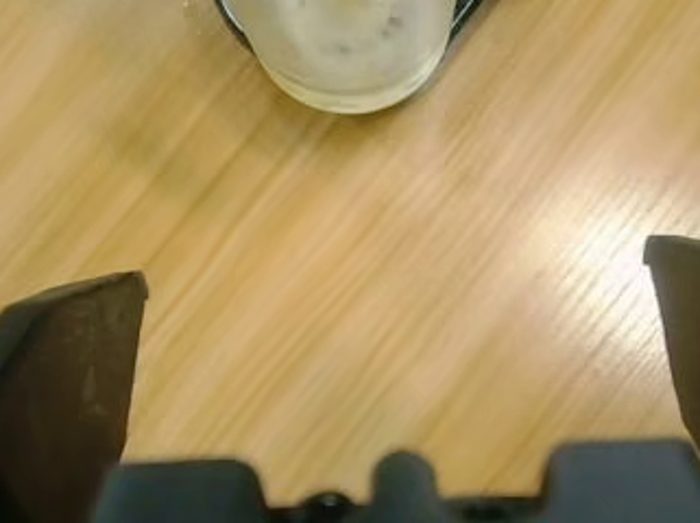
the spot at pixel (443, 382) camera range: 0.217 m
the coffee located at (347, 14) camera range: 0.169 m
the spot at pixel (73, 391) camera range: 0.095 m
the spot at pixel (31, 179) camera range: 0.243 m
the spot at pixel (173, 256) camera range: 0.234 m
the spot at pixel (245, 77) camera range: 0.245 m
